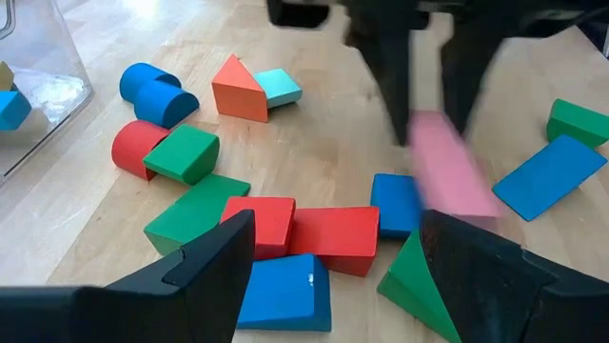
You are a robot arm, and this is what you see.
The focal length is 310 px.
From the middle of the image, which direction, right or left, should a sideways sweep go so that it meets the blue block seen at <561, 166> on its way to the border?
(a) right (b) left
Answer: a
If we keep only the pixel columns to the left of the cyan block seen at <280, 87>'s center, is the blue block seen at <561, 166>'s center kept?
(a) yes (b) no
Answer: b
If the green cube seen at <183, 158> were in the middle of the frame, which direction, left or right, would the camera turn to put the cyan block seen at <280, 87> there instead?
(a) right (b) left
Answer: a
